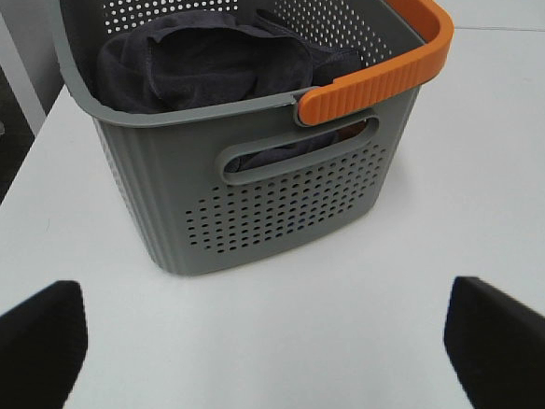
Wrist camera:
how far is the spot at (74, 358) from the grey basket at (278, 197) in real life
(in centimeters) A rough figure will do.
Roughly 24 cm.
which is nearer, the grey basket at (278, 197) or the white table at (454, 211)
That would be the grey basket.
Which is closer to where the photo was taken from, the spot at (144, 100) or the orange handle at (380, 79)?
the orange handle at (380, 79)
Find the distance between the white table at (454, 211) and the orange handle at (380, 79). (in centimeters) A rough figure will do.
~23 cm
